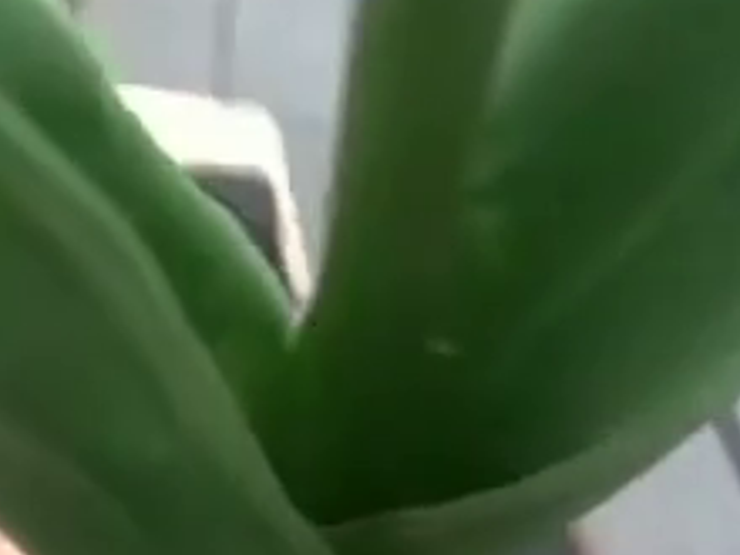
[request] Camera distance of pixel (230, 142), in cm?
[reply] 89.1 centimetres
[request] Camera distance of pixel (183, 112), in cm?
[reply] 90.0 centimetres
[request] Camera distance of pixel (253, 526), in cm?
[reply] 8.2 centimetres
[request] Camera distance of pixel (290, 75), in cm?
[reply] 258.8 centimetres
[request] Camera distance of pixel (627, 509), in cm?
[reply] 209.8 centimetres
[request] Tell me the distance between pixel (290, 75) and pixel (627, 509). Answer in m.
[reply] 1.202 metres
